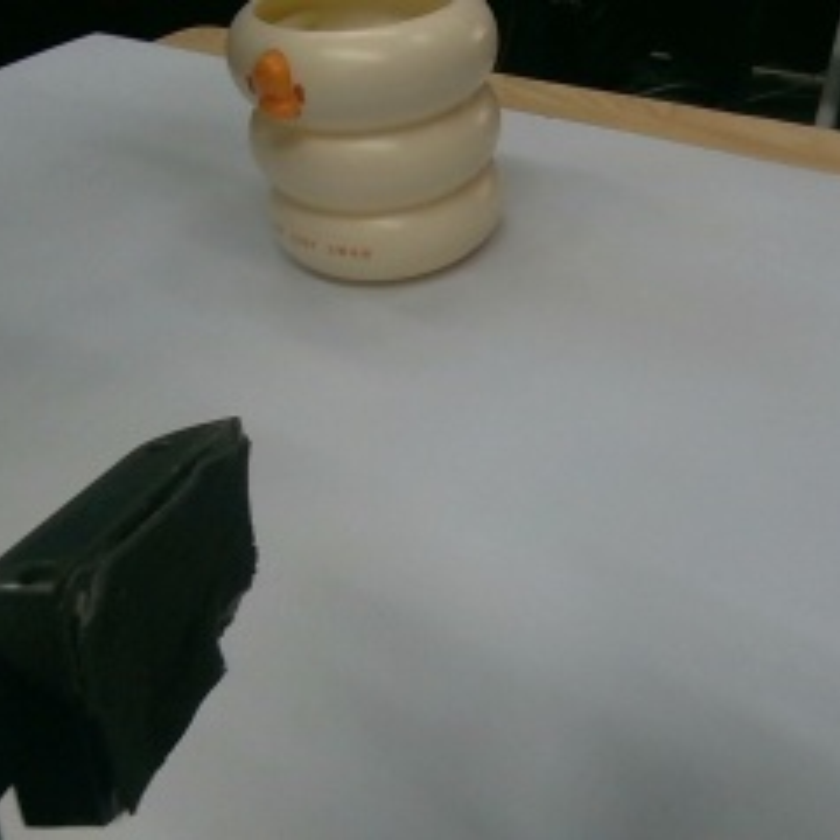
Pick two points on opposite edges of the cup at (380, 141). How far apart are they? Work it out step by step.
Real size ≈ 9.4 cm
Endpoints: (250, 141), (495, 141)
Apparent size = 495 - 250 = 245 px
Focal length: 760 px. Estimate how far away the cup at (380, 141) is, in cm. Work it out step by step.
Distance = focal length * real size / apparent size = 760 * 9.4 / 245 = 29.2 cm
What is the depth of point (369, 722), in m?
0.184
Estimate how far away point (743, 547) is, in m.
0.215
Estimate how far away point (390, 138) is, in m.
0.274
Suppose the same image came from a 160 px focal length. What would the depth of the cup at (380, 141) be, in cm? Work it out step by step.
Distance = focal length * real size / apparent size = 160 * 9.4 / 245 = 6.1 cm
